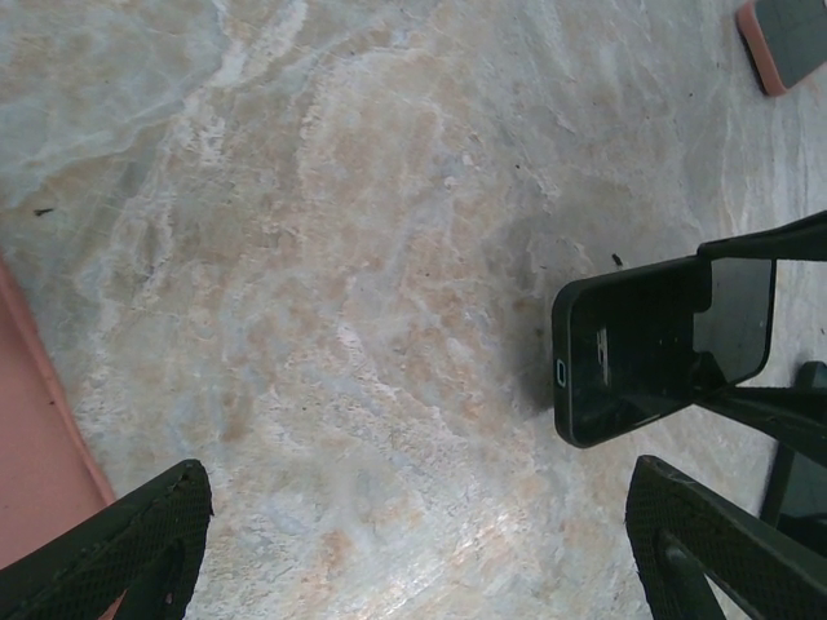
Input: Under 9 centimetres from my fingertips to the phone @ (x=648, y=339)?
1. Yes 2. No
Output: 2
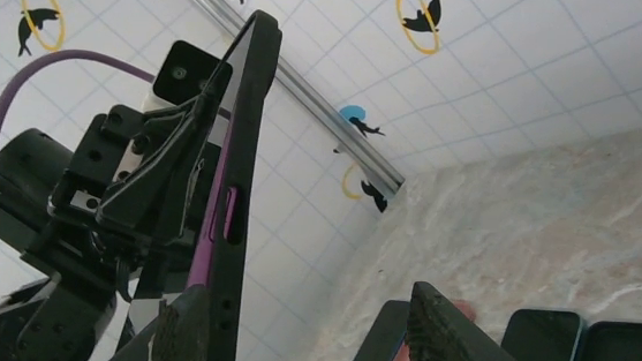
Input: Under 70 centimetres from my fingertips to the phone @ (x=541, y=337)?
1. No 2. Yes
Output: 2
